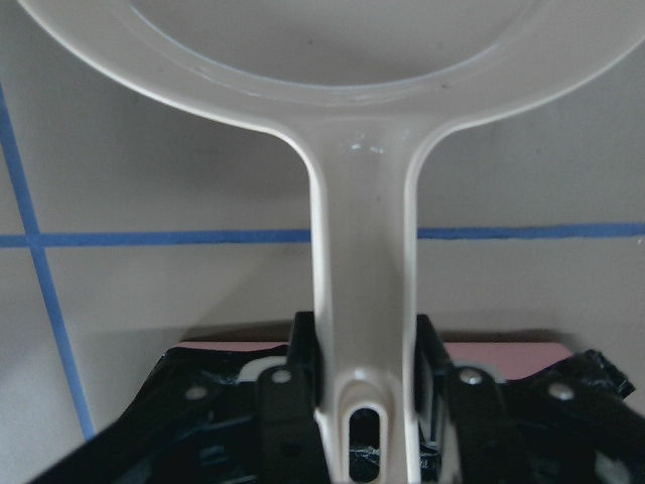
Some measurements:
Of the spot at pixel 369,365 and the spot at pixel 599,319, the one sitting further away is the spot at pixel 599,319.
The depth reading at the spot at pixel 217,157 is 0.295 m.
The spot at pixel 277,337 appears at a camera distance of 0.334 m.
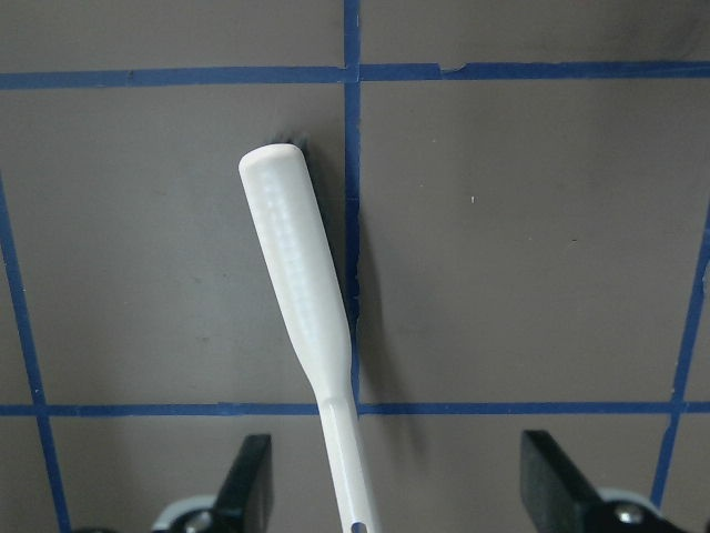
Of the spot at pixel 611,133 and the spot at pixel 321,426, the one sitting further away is the spot at pixel 321,426.
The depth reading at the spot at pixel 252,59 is 0.319 m.
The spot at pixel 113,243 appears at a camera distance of 0.353 m.
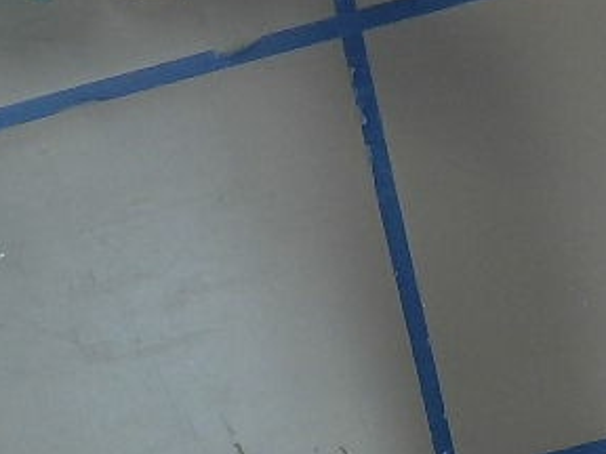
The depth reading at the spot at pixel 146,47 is 0.458 m.
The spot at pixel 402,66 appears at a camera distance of 0.470 m.
